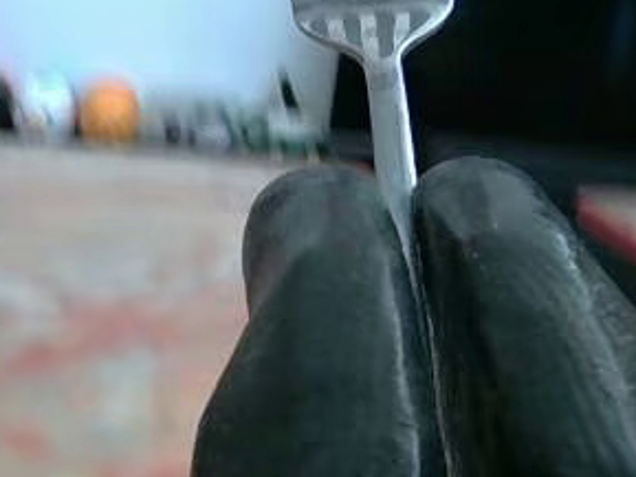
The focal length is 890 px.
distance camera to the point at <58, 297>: 479 millimeters
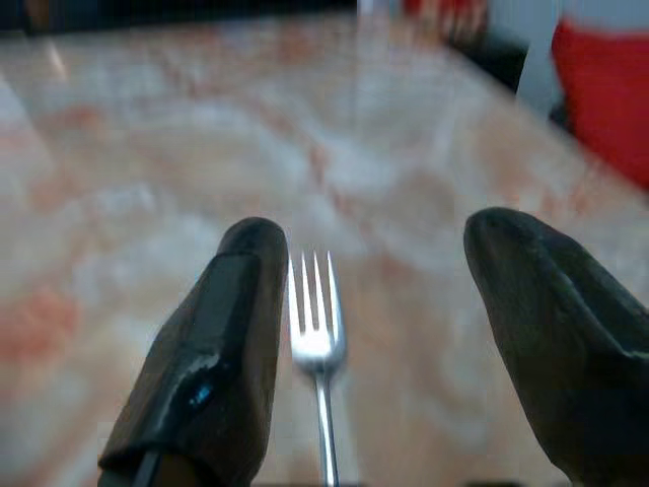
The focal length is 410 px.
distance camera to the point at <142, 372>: 61 millimeters
